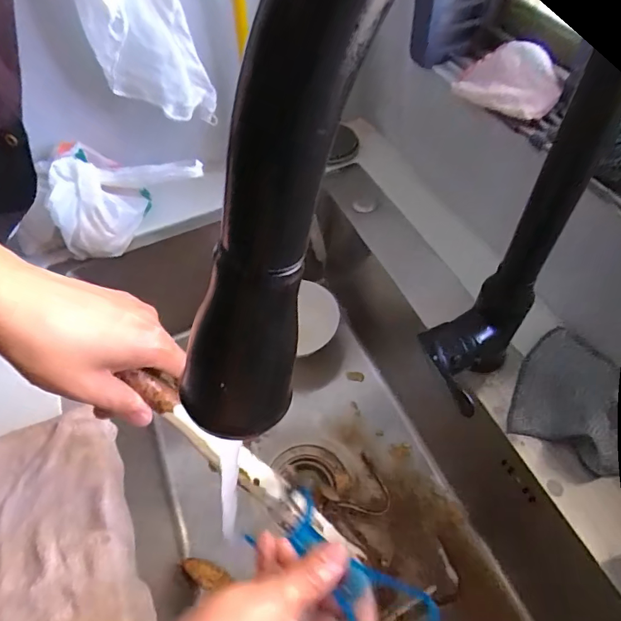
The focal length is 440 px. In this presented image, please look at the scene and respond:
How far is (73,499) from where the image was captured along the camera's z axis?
0.389 metres

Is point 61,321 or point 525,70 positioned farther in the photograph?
point 525,70

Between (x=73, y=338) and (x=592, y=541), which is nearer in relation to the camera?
(x=73, y=338)

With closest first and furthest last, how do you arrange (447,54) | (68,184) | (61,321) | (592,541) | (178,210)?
(61,321)
(592,541)
(447,54)
(68,184)
(178,210)

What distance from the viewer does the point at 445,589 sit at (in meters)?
0.482

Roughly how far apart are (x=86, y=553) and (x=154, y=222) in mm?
403

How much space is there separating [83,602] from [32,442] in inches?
6.10

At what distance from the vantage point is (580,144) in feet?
0.712

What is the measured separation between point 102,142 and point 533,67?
48.8cm

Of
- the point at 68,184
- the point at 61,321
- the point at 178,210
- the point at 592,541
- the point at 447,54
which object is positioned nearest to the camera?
the point at 61,321

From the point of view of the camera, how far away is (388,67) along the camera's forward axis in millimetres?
357

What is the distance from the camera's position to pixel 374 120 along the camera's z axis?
0.595 meters

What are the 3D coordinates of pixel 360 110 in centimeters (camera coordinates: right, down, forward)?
(6.6, -26.1, 57.2)

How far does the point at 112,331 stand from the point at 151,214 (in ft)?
1.221

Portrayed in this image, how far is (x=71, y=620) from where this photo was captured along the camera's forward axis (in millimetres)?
333

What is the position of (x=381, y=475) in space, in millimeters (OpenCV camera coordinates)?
(90, 209, 554)

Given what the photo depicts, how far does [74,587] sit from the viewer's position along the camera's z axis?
34.5 cm

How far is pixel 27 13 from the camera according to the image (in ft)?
1.400

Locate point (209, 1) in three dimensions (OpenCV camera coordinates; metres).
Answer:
(-0.112, -0.341, 0.483)

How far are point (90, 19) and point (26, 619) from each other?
1.656ft

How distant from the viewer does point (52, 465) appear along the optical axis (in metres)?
0.400

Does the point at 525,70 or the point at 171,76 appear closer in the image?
the point at 525,70

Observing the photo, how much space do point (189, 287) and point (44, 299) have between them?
0.844 feet
